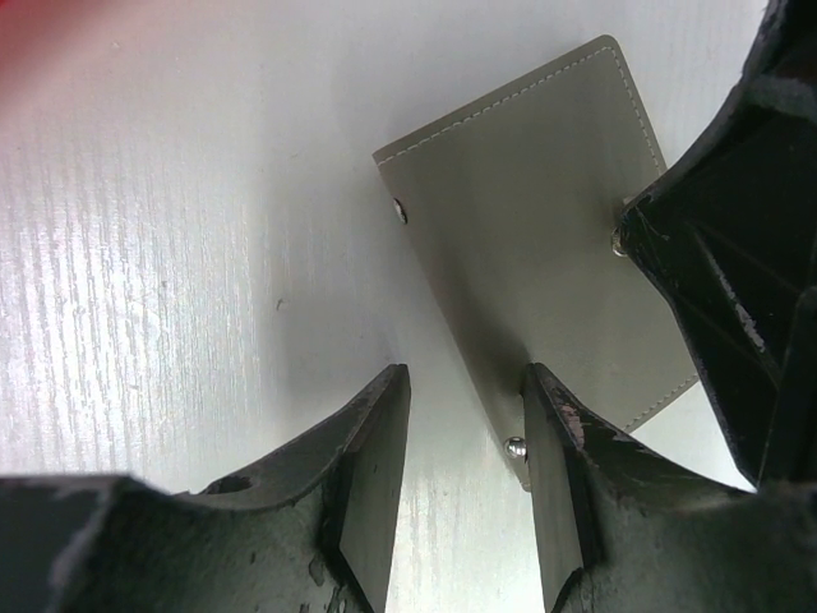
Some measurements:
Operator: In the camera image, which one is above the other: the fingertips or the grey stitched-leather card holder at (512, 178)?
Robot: The grey stitched-leather card holder at (512, 178).
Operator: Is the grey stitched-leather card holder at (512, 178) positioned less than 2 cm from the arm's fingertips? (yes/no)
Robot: No.
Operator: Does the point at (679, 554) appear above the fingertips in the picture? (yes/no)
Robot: No.
